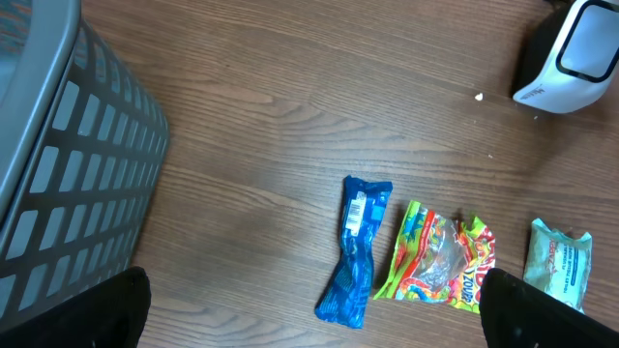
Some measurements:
The separation between the fingertips and the white packet measures 44.1 centimetres.
